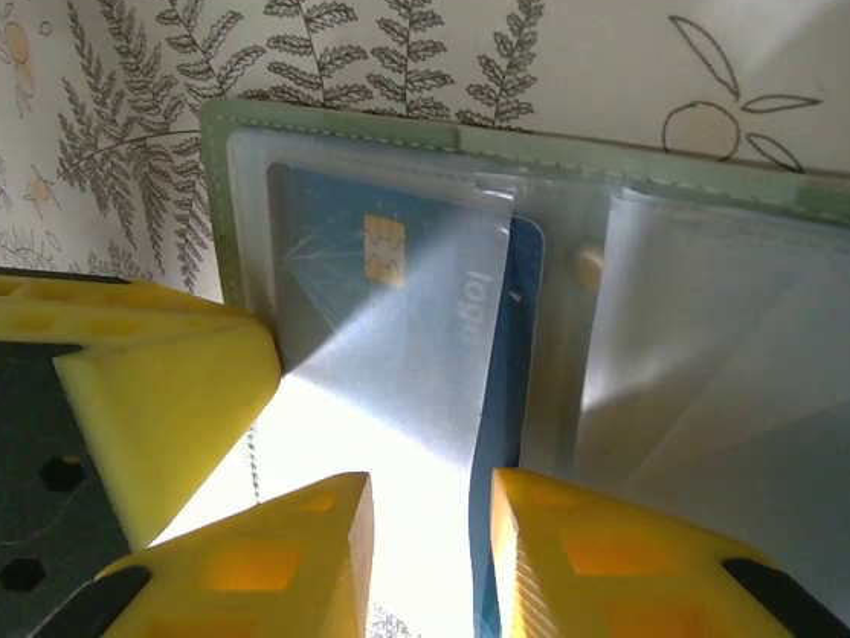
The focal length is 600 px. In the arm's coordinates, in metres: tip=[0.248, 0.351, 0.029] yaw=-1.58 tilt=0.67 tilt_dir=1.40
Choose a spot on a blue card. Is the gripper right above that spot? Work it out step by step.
Blue card: pixel (525, 287)
Where the gripper would land: (473, 461)
Gap right in the image ≈ 0.009 m
Gap up in the image ≈ 0.034 m
Image right, in the arm's axes = (cos(yaw), sin(yaw)) = (cos(-1.58), sin(-1.58)) = (-0.009, -1.000)
Image up, in the arm's axes = (-sin(yaw), cos(yaw)) = (1.000, -0.009)
Move = gap right × image right + gap up × image up = 0.009 × (-0.009, -1.000) + 0.034 × (1.000, -0.009) = (0.034, -0.009) m
Goal = tip + move = (0.248, 0.351) + (0.034, -0.009) = (0.282, 0.342) m
Distance to move = √(0.034² + (-0.009)²) = 0.035 m
Lined up (within 0.02 m)? 0.035 ≥ 0.02, so no
